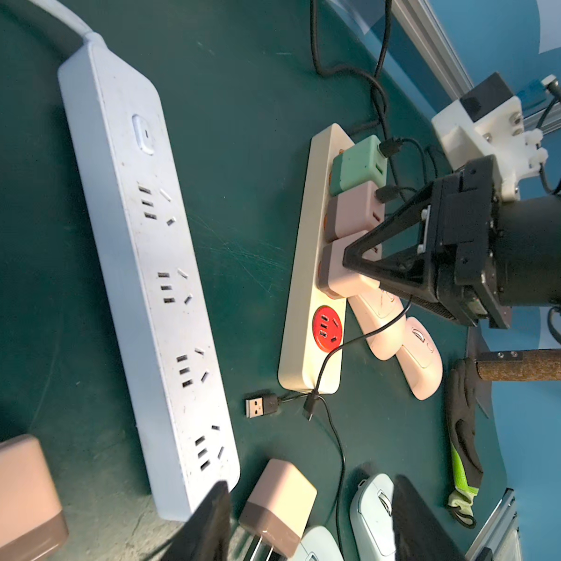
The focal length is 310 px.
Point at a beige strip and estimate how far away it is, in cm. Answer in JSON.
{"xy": [294, 358], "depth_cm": 24.5}
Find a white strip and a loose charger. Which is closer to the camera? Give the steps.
White strip: pixel (141, 272), depth ≈ 15.2 cm
Loose charger: pixel (280, 500), depth ≈ 20.6 cm
Compare the depths: 15.2 < 20.6
Closer to the camera: white strip
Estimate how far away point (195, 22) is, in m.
0.235
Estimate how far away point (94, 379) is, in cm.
16.2
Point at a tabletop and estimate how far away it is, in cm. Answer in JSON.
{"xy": [15, 365], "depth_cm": 14.2}
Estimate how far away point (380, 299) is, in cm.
32.1
